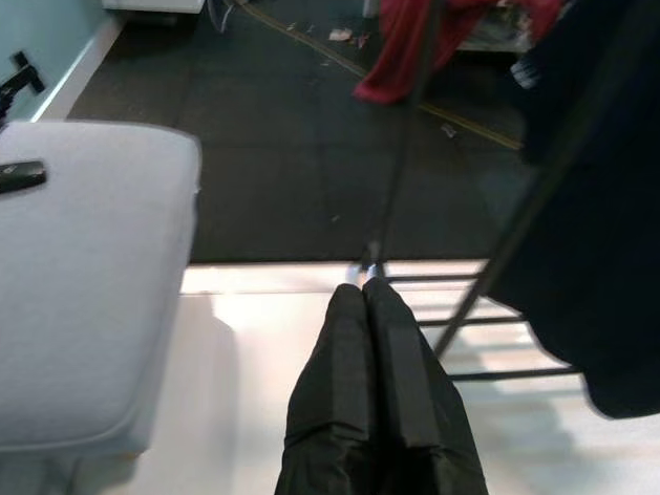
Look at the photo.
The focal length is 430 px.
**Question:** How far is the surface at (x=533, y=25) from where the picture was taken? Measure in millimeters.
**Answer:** 1246

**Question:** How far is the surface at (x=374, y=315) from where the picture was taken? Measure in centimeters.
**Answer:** 8.0

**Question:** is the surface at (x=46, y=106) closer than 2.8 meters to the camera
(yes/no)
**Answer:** yes

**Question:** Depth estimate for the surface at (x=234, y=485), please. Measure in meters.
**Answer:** 0.686

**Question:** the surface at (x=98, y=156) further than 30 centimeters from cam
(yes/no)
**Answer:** yes

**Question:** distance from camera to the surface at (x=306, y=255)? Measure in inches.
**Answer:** 39.5

